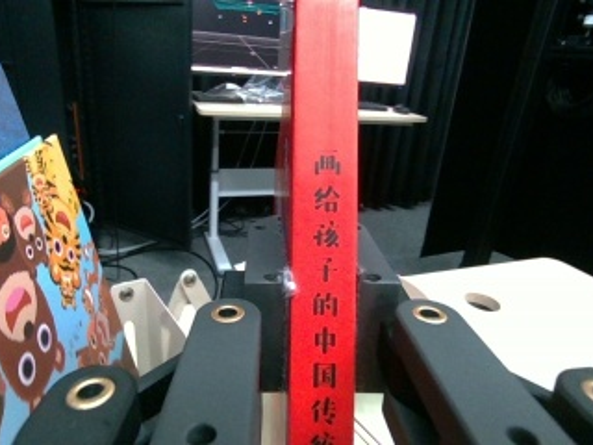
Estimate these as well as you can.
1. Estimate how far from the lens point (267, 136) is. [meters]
Roughly 2.274 m.
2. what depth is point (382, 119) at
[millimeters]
About 1811 mm.
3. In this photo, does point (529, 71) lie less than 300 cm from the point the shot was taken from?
yes
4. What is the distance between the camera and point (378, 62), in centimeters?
Roughly 215.4 cm from the viewpoint.
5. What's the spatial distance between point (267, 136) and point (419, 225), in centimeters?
I'd say 119.3 cm.
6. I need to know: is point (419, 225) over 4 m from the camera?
no
